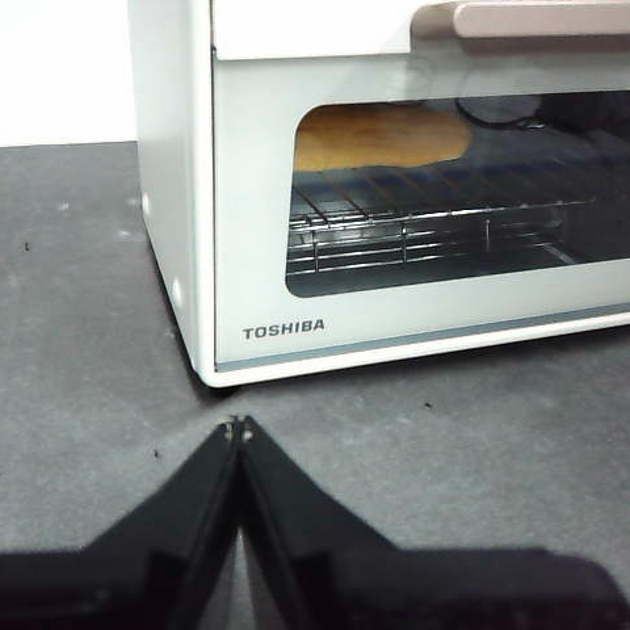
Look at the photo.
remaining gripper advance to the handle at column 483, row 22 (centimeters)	11
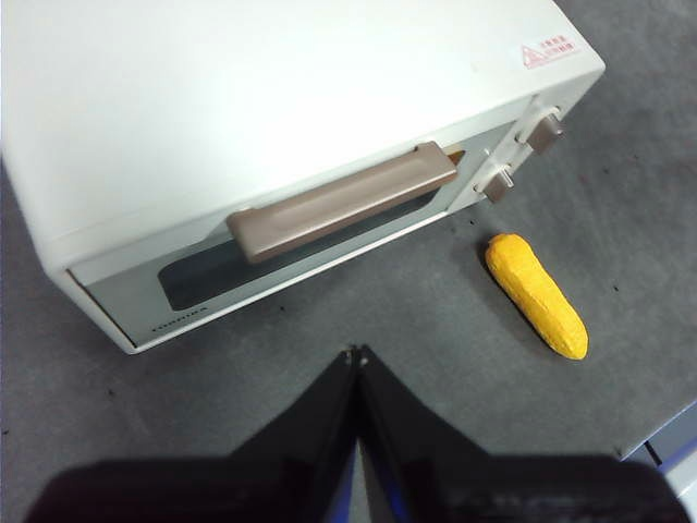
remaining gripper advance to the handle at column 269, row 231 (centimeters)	14
